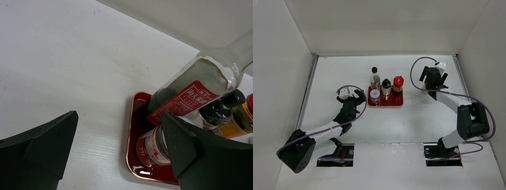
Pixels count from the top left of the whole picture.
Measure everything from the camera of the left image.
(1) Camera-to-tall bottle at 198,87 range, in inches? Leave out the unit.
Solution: 7.6
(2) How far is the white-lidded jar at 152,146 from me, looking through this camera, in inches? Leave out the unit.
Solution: 8.9
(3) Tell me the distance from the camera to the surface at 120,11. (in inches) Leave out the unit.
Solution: 19.5
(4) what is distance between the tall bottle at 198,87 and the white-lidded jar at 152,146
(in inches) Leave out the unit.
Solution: 4.1
